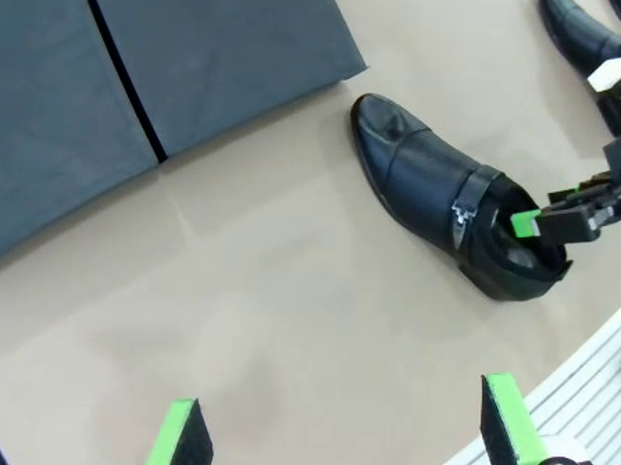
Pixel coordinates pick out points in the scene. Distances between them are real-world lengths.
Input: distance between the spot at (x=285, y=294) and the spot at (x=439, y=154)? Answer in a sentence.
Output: The straight-line distance between the spot at (x=285, y=294) and the spot at (x=439, y=154) is 0.201 m.
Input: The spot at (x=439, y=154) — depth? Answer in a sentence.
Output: The estimated depth of the spot at (x=439, y=154) from the camera is 0.478 m.
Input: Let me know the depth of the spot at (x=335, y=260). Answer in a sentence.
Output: The image puts the spot at (x=335, y=260) at a depth of 0.493 m.
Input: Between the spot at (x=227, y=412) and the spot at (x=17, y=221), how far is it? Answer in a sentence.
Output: From the spot at (x=17, y=221) to the spot at (x=227, y=412) it is 0.249 m.
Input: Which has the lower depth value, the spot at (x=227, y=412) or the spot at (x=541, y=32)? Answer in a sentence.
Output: In the depth comparison of the spot at (x=227, y=412) and the spot at (x=541, y=32), the closer one is the spot at (x=227, y=412).
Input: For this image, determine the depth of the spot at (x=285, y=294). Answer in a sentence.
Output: From the viewpoint of this photo, the spot at (x=285, y=294) is 0.472 m away.
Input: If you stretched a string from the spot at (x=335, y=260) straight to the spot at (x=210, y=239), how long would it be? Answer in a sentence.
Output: The estimated distance from the spot at (x=210, y=239) to the spot at (x=335, y=260) is 0.123 m.
